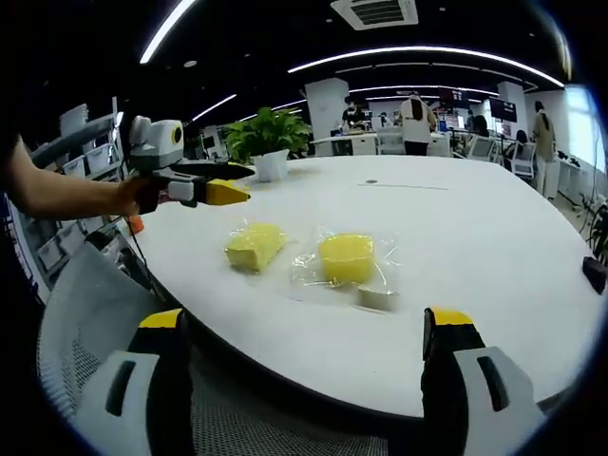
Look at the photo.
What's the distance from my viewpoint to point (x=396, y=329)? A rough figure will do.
around 17cm
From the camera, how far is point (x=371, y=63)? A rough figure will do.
around 351cm
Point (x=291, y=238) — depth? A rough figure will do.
around 39cm
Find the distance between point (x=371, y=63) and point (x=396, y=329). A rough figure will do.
around 546cm
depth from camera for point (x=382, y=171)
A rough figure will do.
around 73cm
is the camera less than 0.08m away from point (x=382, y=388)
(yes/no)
no
